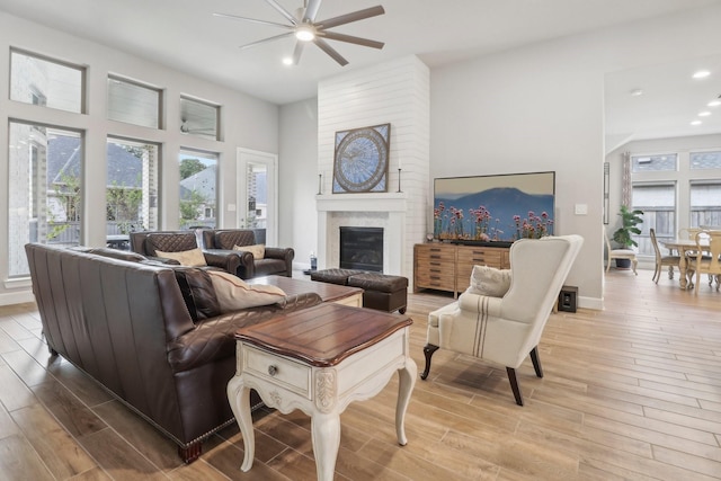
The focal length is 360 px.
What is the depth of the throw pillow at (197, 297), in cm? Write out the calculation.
Edges: (188, 267), (208, 318)
True span: about 26.6 cm
Apparent span = sqrt((208 - 188)^2 + (318 - 267)^2) = 55 px
Distance = focal length * true span / apparent span = 360 * 26.6 / 55 = 174.1 cm
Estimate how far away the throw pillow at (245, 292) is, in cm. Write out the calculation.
Edges: (207, 273), (286, 295)
True span: about 42.1 cm
Apparent span = sqrt((286 - 207)^2 + (295 - 273)^2) = 82 px
Distance = focal length * true span / apparent span = 360 * 42.1 / 82 = 184.8 cm
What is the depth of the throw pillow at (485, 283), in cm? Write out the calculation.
Edges: (469, 278), (510, 284)
True span: about 26.9 cm
Apparent span = sqrt((510 - 469)^2 + (284 - 278)^2) = 41 px
Distance = focal length * true span / apparent span = 360 * 26.9 / 41 = 236.2 cm
